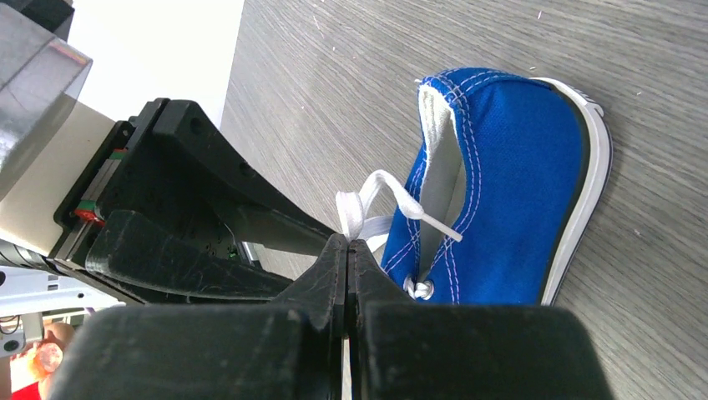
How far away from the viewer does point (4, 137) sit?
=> About 9.9 cm.
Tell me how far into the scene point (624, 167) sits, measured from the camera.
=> I'd estimate 14.4 cm.
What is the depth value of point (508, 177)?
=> Close to 14.0 cm.
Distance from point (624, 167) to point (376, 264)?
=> Straight line: 11.4 cm.
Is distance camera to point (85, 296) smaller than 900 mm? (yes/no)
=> Yes.
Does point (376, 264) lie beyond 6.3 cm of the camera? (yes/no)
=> Yes.
